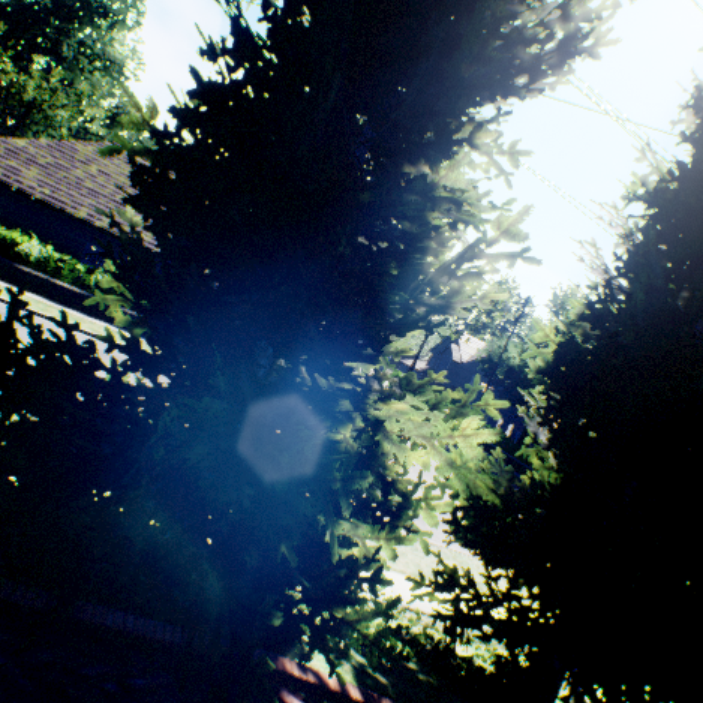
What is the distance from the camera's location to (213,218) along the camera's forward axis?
3.83 metres

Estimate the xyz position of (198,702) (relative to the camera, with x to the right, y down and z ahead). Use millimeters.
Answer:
(-1085, 2520, 3612)

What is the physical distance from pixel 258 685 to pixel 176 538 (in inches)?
68.3

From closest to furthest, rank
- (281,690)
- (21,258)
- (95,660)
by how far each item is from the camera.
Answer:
(95,660) → (281,690) → (21,258)

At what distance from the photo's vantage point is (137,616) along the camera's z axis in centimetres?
390

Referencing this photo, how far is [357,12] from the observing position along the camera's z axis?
4.13 m

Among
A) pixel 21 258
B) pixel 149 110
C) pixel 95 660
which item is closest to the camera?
pixel 95 660

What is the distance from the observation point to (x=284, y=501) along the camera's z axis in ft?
12.1

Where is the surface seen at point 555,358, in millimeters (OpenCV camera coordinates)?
(2920, 103, 6662)

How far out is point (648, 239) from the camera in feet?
19.3

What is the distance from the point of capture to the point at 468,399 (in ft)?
16.2

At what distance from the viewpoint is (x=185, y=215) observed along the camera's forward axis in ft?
12.4

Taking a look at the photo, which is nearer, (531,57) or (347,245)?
(347,245)

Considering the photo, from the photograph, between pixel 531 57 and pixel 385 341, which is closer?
pixel 385 341

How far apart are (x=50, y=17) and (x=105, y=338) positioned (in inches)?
3259

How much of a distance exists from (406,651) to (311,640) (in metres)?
2.94

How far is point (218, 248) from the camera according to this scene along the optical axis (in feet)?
13.0

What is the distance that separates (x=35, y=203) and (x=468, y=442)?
79.5ft

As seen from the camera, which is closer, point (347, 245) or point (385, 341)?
point (347, 245)

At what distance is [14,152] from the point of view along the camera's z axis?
886 inches

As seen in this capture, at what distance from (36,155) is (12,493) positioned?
25.1 meters

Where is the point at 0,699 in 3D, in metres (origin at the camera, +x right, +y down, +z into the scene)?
(-1.94, 1.94, 2.88)

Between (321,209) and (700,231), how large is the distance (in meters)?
5.22
